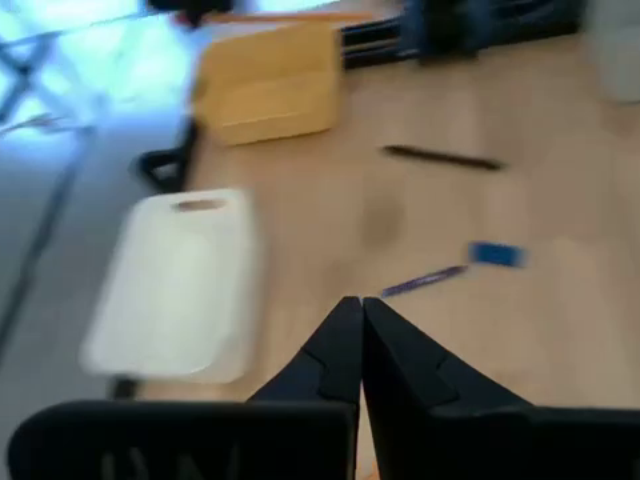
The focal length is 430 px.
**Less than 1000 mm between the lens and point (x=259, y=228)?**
yep

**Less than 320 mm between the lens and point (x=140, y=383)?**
nope

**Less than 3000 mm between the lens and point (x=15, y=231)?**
yep

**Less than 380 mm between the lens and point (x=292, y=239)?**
nope

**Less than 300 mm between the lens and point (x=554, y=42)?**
nope

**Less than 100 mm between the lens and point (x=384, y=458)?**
yep

